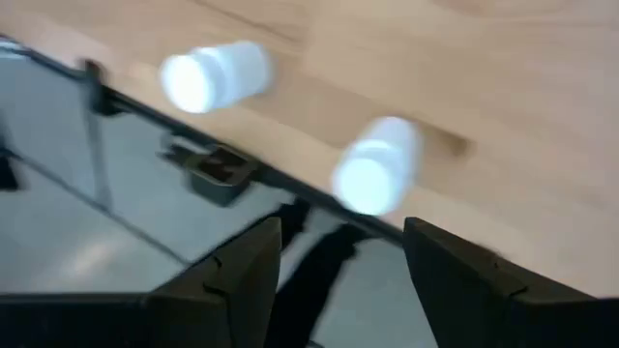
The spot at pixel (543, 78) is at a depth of 17.7 cm.
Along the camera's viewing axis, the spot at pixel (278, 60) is 24.4 cm out.
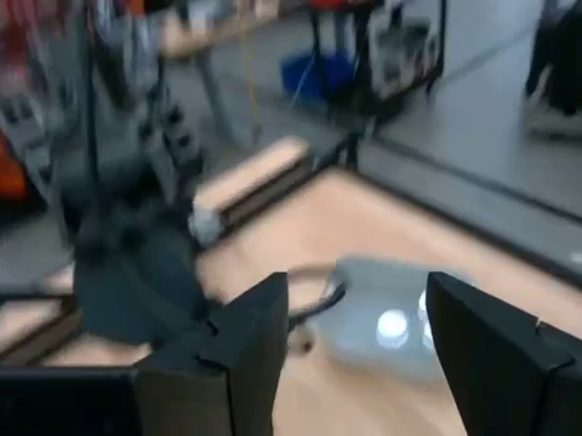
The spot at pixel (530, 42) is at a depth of 317.1 cm.
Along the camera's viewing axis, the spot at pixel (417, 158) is 228.2 cm out.
